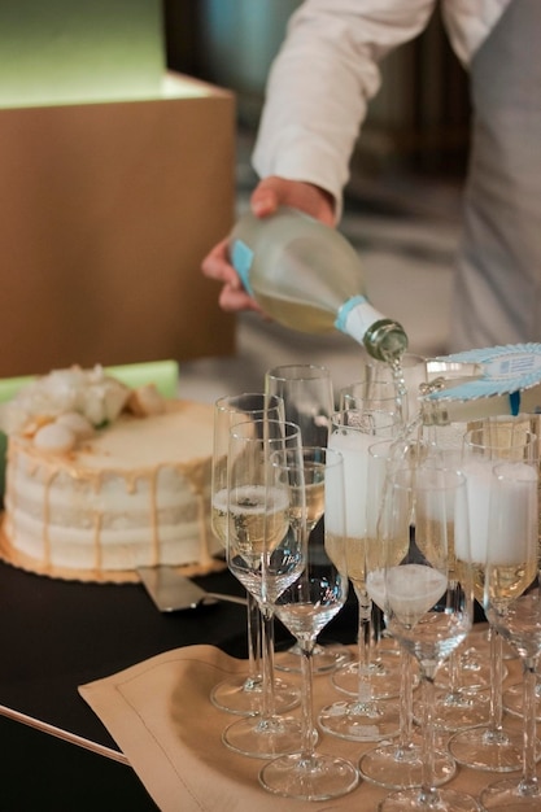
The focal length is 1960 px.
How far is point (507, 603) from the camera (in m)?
1.356
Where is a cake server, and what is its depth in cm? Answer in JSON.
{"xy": [178, 590], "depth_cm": 176.1}
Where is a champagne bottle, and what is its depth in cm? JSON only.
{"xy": [310, 279], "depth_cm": 176.1}
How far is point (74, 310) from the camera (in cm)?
210.3
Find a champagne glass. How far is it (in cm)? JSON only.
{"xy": [309, 621], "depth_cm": 141.3}
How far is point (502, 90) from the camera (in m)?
2.057
